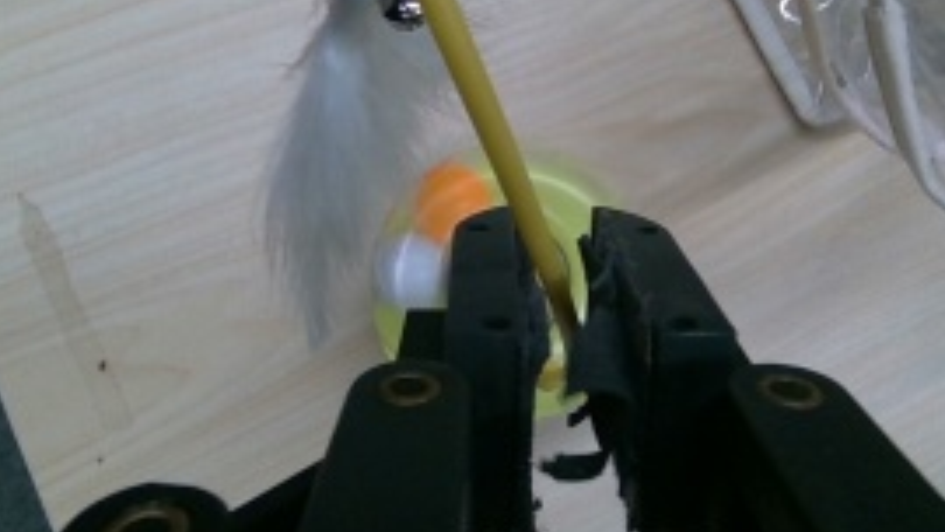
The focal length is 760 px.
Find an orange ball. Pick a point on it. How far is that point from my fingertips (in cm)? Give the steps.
Where the fingertips would meet: at (554, 285), depth ≈ 11.4 cm
Orange ball: at (456, 197), depth ≈ 24.2 cm
Ahead = object depth − fingertip depth = 24.2 − 11.4 = 12.8 cm
Right of the fingertips ≈ -2.0 cm
Down from the fingertips ≈ -1.9 cm
Straight-line distance = √(ahead² + right² + down²) = √(12.8² + (-2.0)² + (-1.9)²) = 13.1 cm
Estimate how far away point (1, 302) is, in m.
0.267
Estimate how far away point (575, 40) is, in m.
0.306
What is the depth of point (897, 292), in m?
0.310
